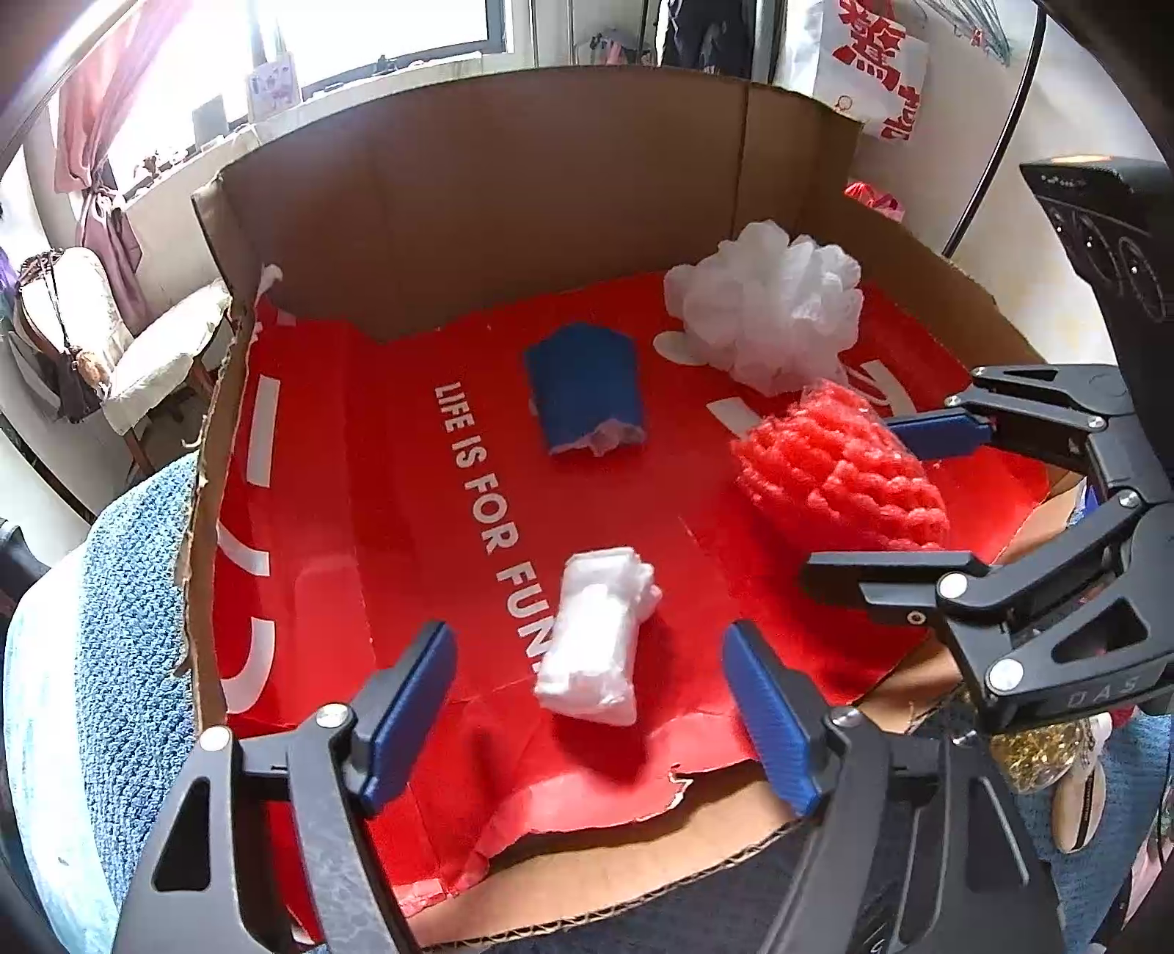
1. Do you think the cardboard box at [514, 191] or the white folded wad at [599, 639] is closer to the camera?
white folded wad
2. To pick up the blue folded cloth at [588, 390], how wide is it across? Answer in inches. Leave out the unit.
1.9
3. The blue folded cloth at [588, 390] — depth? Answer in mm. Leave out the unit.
179
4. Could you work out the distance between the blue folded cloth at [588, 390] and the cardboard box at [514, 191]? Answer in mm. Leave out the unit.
117
